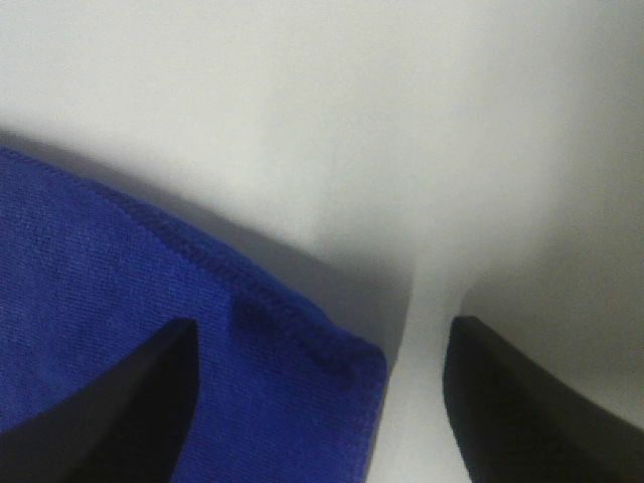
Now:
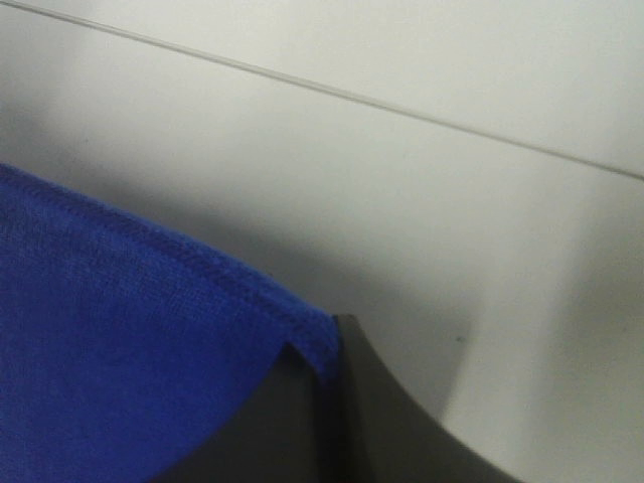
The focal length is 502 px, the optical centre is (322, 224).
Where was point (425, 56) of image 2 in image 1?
out of view
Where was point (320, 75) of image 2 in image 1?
out of view
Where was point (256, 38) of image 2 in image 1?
out of view
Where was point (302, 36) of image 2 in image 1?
out of view
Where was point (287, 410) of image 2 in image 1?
on the gripper
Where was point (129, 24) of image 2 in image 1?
out of view
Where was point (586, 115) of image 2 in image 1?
out of view
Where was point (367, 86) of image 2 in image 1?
out of view
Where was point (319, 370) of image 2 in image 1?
on the gripper
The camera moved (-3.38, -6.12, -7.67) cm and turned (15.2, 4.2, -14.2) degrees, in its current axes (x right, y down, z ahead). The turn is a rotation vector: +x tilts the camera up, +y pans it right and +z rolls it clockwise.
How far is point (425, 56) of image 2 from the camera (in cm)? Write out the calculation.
Match in image 1: out of view, so can't triangulate
Depth by eye ≈ 23.8 cm
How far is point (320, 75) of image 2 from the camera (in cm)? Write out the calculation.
Match in image 1: out of view, so can't triangulate
Depth by eye ≈ 24.6 cm
